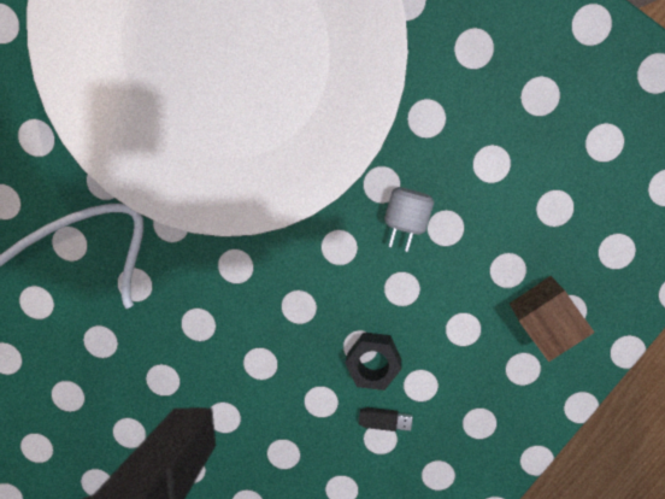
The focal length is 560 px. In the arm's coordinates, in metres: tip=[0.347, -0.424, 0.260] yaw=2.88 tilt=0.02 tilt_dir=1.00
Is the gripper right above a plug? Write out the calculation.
Plug: pixel (408, 212)
Going straight down, the gripper lands at: (418, 212)
Offset right in the image ≈ -0.006 m
Offset up in the image ≈ 0.000 m
Image right, in the arm's axes = (cos(yaw), sin(yaw)) = (cos(2.88), sin(2.88)) = (-0.966, 0.259)
Image up, in the arm's axes = (-sin(yaw), cos(yaw)) = (-0.259, -0.966)
Move = offset right * image right + offset up * image up = -0.006 * (-0.966, 0.259) + 0.000 * (-0.259, -0.966) = (0.006, -0.002) m
New position = tip + move = (0.347, -0.424) + (0.006, -0.002) = (0.353, -0.426) m
Length of the move = sqrt(0.006^2 + (-0.002)^2) = 0.006 m
Lined up (within 0.02 m)? 0.006 < 0.02, so yes
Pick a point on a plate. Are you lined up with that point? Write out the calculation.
Plate: pixel (219, 76)
Going straight down, the gripper lands at: (418, 212)
Offset right in the image ≈ -0.144 m
Offset up in the image ≈ 0.099 m
Image right, in the arm's axes = (cos(yaw), sin(yaw)) = (cos(2.88), sin(2.88)) = (-0.966, 0.259)
Image up, in the arm's axes = (-sin(yaw), cos(yaw)) = (-0.259, -0.966)
Move = offset right * image right + offset up * image up = -0.144 * (-0.966, 0.259) + 0.099 * (-0.259, -0.966) = (0.113, -0.133) m
New position = tip + move = (0.347, -0.424) + (0.113, -0.133) = (0.460, -0.557) m
Length of the move = sqrt(0.113^2 + (-0.133)^2) = 0.175 m
Lined up (within 0.02 m)? 0.175 >= 0.02, so no
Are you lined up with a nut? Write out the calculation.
Nut: pixel (368, 374)
Going straight down, the gripper lands at: (418, 212)
Offset right in the image ≈ -0.041 m
Offset up in the image ≈ -0.133 m
Image right, in the arm's axes = (cos(yaw), sin(yaw)) = (cos(2.88), sin(2.88)) = (-0.966, 0.259)
Image up, in the arm's axes = (-sin(yaw), cos(yaw)) = (-0.259, -0.966)
Move = offset right * image right + offset up * image up = -0.041 * (-0.966, 0.259) + (-0.133) * (-0.259, -0.966) = (0.074, 0.118) m
New position = tip + move = (0.347, -0.424) + (0.074, 0.118) = (0.421, -0.306) m
Length of the move = sqrt(0.074^2 + 0.118^2) = 0.139 m
Lined up (within 0.02 m)? 0.139 >= 0.02, so no
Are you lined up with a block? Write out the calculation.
Block: pixel (551, 318)
Going straight down, the gripper lands at: (418, 212)
Offset right in the image ≈ 0.094 m
Offset up in the image ≈ -0.077 m
Image right, in the arm's axes = (cos(yaw), sin(yaw)) = (cos(2.88), sin(2.88)) = (-0.966, 0.259)
Image up, in the arm's axes = (-sin(yaw), cos(yaw)) = (-0.259, -0.966)
Move = offset right * image right + offset up * image up = 0.094 * (-0.966, 0.259) + (-0.077) * (-0.259, -0.966) = (-0.071, 0.099) m
New position = tip + move = (0.347, -0.424) + (-0.071, 0.099) = (0.276, -0.325) m
Length of the move = sqrt((-0.071)^2 + 0.099^2) = 0.122 m
Lined up (within 0.02 m)? 0.122 >= 0.02, so no
